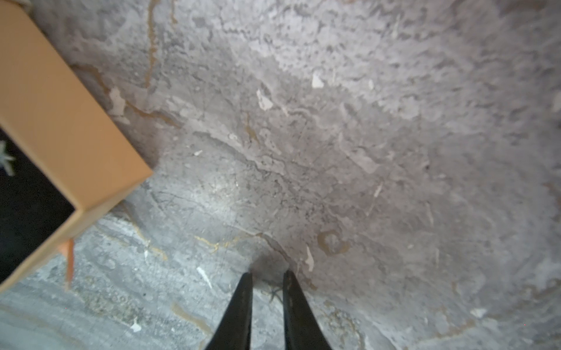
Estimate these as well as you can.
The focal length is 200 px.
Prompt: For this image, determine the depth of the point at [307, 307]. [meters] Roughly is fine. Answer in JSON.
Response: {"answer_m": 0.07}

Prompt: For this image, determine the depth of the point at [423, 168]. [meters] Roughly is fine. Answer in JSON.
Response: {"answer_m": 0.07}

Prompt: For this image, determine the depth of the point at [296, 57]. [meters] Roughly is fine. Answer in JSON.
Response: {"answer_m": 0.07}

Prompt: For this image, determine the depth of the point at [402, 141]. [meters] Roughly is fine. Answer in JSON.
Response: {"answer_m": 0.07}

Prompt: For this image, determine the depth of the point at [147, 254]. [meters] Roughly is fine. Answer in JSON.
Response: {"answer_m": 0.10}

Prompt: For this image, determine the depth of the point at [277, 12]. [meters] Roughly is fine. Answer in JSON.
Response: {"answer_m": 0.06}

